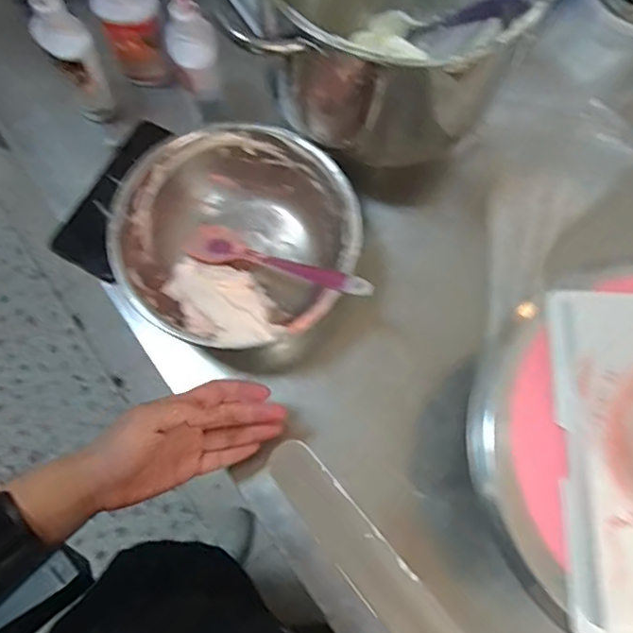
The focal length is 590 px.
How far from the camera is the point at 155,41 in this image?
577mm

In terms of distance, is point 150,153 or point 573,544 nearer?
point 573,544

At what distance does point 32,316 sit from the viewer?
4.368 ft

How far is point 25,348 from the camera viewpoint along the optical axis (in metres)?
1.318

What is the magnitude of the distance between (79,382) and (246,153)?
97.4cm

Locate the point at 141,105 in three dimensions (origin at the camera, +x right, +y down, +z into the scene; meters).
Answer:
(-0.194, -0.234, 0.647)

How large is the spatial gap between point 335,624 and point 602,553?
0.228m

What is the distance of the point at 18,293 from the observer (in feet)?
4.524

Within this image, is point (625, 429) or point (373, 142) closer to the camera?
point (625, 429)

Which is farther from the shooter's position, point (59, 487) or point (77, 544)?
point (77, 544)

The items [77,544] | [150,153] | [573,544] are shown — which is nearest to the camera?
[573,544]

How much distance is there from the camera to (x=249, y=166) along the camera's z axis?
1.857 feet

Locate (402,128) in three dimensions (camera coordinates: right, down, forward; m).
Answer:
(0.075, -0.163, 0.504)

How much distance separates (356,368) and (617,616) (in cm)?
27.5

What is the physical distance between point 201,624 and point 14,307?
1.178 meters

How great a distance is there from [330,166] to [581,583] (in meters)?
0.370

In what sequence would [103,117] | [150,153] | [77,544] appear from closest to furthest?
[150,153]
[103,117]
[77,544]

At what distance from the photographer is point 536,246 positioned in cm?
56.5

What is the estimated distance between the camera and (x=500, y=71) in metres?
0.495

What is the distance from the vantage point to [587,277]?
1.481 ft

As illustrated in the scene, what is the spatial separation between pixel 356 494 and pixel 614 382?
0.248 meters

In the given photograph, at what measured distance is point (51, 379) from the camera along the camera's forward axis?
1326mm

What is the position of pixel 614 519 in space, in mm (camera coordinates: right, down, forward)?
(193, 131, 380)
